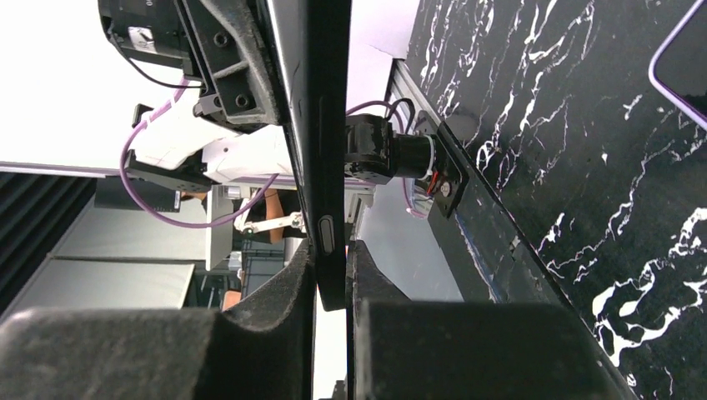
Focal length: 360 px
To put the phone at (679, 62) at the image centre by sliding the object itself, should it move left or right?
a. right b. left
-> b
Judged from the camera's view, is the sentence 'the white sticker at (141, 33) is not on the gripper's left' false or true?
a. false b. true
-> a
Of two statements, 'the white sticker at (141, 33) is left of the centre' and 'the white sticker at (141, 33) is right of the centre', which is true, the first or the second?
a. the first b. the second
-> a
Which side of the phone at (679, 62) would you tap to send it away from the middle of the picture, right or left?
a. right b. left
-> b
